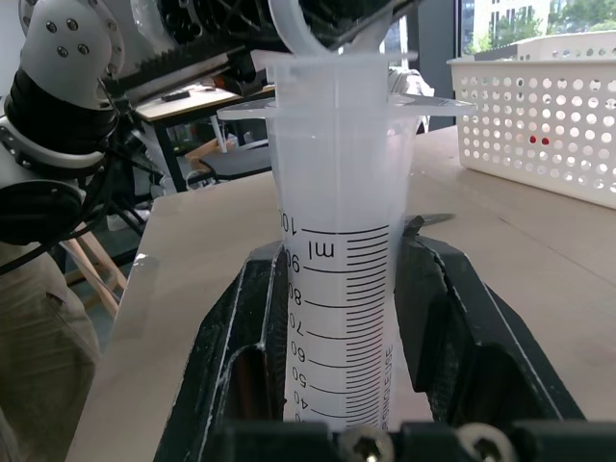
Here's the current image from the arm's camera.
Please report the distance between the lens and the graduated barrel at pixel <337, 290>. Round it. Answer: About 9 centimeters.
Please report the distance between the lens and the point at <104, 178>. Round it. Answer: About 27 centimeters.
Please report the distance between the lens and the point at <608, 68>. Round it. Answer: About 31 centimeters.
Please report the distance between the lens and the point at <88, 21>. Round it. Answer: About 18 centimeters.
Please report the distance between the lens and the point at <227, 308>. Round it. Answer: About 7 centimeters.
